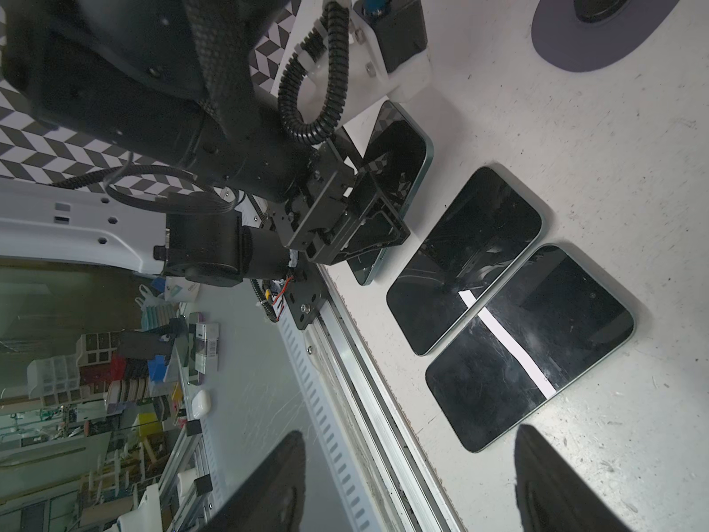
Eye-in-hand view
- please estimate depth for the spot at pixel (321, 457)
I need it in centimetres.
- 34.9 centimetres
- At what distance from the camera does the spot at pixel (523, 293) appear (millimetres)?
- 187 millimetres
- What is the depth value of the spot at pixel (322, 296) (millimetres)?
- 366 millimetres
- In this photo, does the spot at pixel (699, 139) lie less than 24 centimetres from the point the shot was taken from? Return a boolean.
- true
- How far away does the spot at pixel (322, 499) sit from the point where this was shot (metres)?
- 0.342 metres
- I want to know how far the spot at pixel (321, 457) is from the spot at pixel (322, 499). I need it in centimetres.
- 4.3 centimetres
